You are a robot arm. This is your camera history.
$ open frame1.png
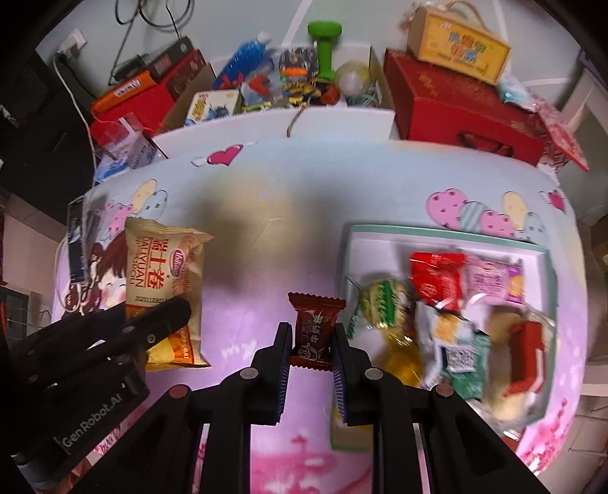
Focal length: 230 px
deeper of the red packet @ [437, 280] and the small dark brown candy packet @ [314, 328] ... The red packet
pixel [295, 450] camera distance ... 19.5 centimetres
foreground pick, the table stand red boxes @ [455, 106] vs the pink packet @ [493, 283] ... The pink packet
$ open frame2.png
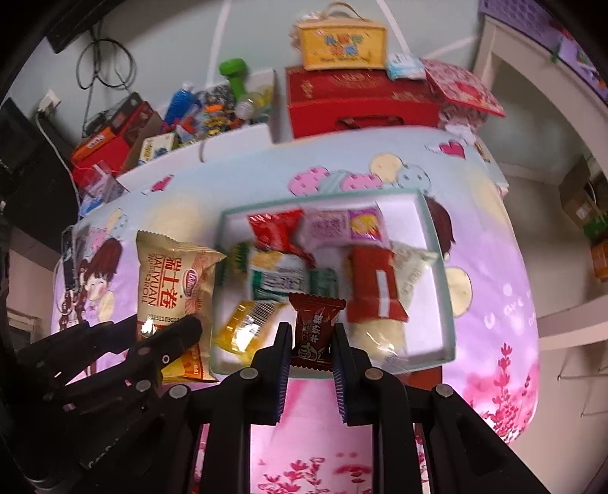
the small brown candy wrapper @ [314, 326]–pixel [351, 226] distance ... 18.1 centimetres
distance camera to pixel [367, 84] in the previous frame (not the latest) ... 30.1 centimetres
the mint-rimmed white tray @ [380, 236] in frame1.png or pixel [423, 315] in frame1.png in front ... Pixel [423, 315] in frame1.png
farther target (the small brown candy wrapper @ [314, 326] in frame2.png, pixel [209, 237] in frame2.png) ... Pixel [209, 237] in frame2.png
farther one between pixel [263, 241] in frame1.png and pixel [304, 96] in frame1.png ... Pixel [304, 96] in frame1.png
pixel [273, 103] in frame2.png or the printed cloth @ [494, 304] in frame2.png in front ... The printed cloth @ [494, 304] in frame2.png
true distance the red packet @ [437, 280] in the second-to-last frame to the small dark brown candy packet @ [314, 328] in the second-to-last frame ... 13.4 centimetres
